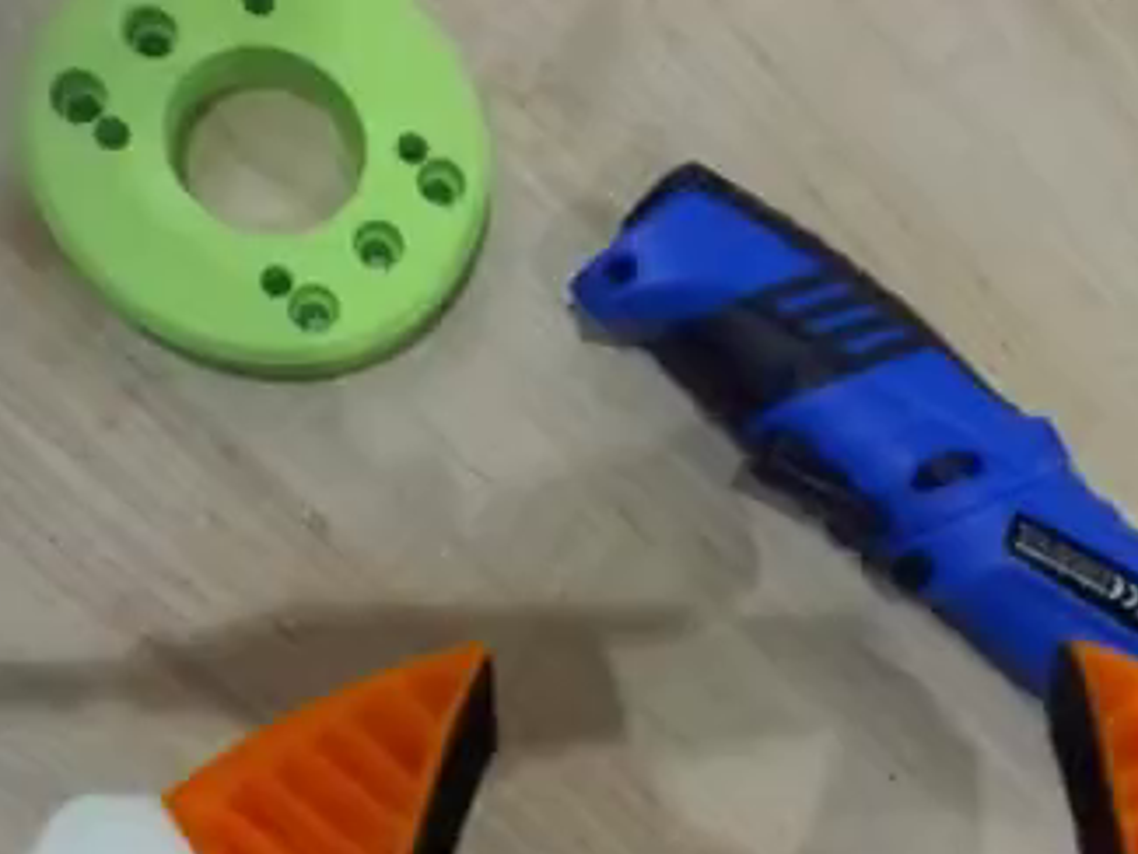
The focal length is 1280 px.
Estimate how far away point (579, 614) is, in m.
0.298
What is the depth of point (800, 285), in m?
0.278
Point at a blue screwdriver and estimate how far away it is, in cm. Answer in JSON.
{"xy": [894, 453], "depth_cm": 28.3}
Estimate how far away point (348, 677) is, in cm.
28.1
